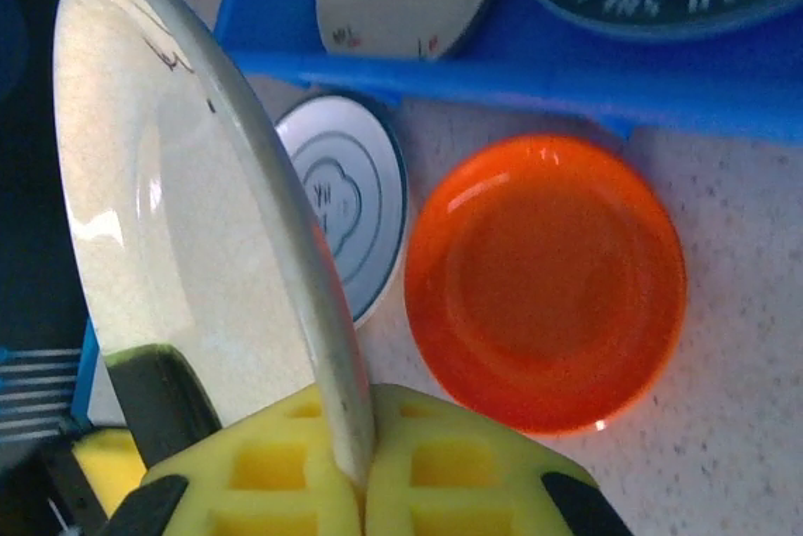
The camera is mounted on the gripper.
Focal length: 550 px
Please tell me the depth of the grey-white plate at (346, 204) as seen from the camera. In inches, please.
15.5 in
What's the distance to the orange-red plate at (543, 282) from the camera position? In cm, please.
28.6 cm
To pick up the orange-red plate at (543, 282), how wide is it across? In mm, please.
149 mm
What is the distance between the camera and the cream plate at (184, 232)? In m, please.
0.155 m
